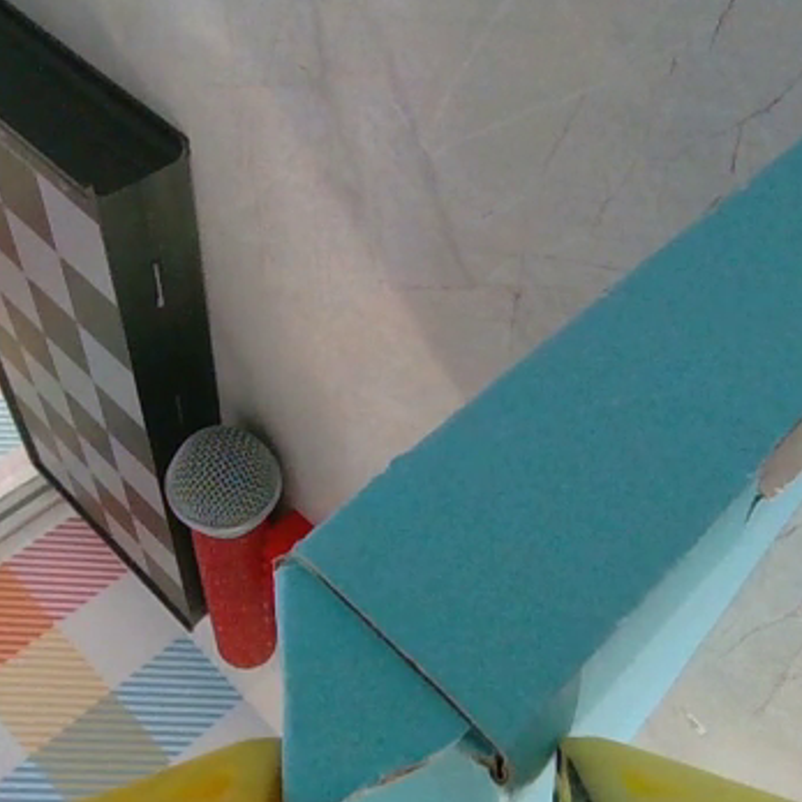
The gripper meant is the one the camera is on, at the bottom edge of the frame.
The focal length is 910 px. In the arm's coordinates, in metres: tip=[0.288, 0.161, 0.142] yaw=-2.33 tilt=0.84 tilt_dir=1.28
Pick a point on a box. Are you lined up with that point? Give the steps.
Box: at (611, 461)
Going straight down, the gripper lands at: (426, 782)
Offset right in the image: about -0.006 m (measured in the arm's xy plane; from this camera angle, the point appears right of the landing spot)
Offset up in the image: about 0.016 m
Image right, in the arm's axes = (cos(yaw), sin(yaw)) = (cos(-2.33), sin(-2.33)) = (-0.688, -0.725)
Image up, in the arm's axes = (-sin(yaw), cos(yaw)) = (0.725, -0.688)
Move = offset right * image right + offset up * image up = -0.006 * (-0.688, -0.725) + 0.016 * (0.725, -0.688) = (0.016, -0.007) m
Target = tip + move = (0.288, 0.161) + (0.016, -0.007) = (0.304, 0.154) m
Length of the move = sqrt(0.016^2 + (-0.007)^2) = 0.017 m
Lined up (within 0.02 m)? 0.017 < 0.02, so yes
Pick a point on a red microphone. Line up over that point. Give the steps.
Red microphone: at (225, 541)
Going straight down, the gripper lands at: (426, 782)
Offset right in the image: about -0.227 m
Offset up in the image: about -0.250 m (measured in the arm's xy plane; from this camera angle, the point appears above the landing spot)
Image right, in the arm's axes = (cos(yaw), sin(yaw)) = (cos(-2.33), sin(-2.33)) = (-0.688, -0.725)
Image up, in the arm's axes = (-sin(yaw), cos(yaw)) = (0.725, -0.688)
Move = offset right * image right + offset up * image up = -0.227 * (-0.688, -0.725) + (-0.250) * (0.725, -0.688) = (-0.025, 0.337) m
Target = tip + move = (0.288, 0.161) + (-0.025, 0.337) = (0.263, 0.498) m
Length of the move = sqrt((-0.025)^2 + 0.337^2) = 0.338 m
Lined up already (within 0.02 m)? 0.338 >= 0.02, so no
